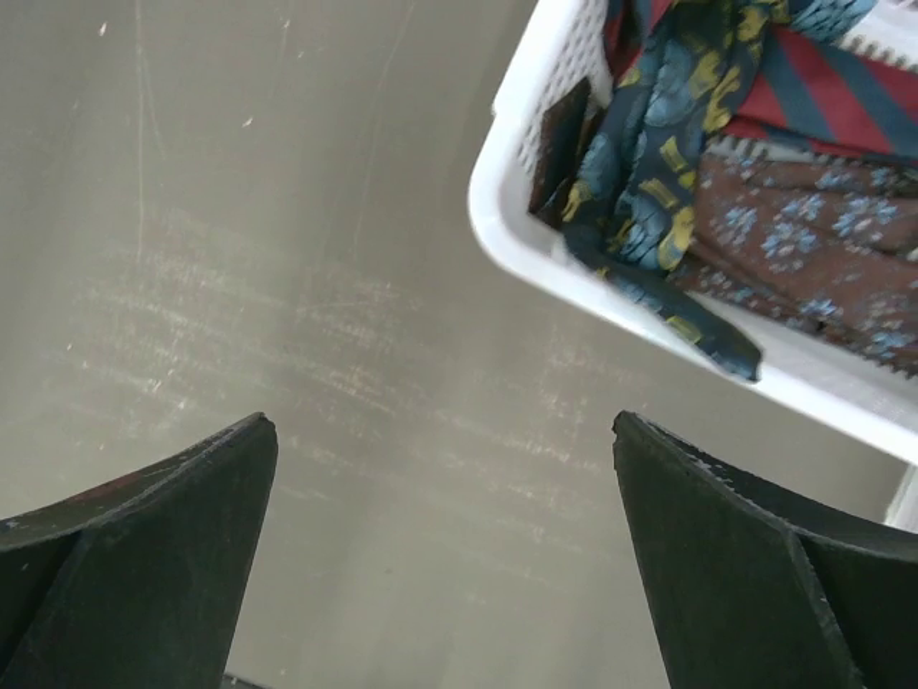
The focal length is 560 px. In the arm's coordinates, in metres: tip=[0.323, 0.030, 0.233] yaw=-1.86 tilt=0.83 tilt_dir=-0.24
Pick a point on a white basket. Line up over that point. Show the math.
White basket: at (502, 201)
Spot straight below the gripper: (467, 363)
Offset right in the picture ≈ 0.019 m
Offset up in the picture ≈ 0.084 m
Picture right, in the arm's axes = (cos(yaw), sin(yaw)) = (cos(-1.86), sin(-1.86)) = (-0.285, -0.958)
Picture up, in the arm's axes = (-sin(yaw), cos(yaw)) = (0.958, -0.285)
Move = offset right × picture right + offset up × picture up = 0.019 × (-0.285, -0.958) + 0.084 × (0.958, -0.285) = (0.075, -0.042) m
Target = tip + move = (0.323, 0.030) + (0.075, -0.042) = (0.398, -0.012) m
Distance to move = √(0.075² + (-0.042)²) = 0.086 m
Lined up before moving (within 0.02 m)? 0.086 ≥ 0.02, so no
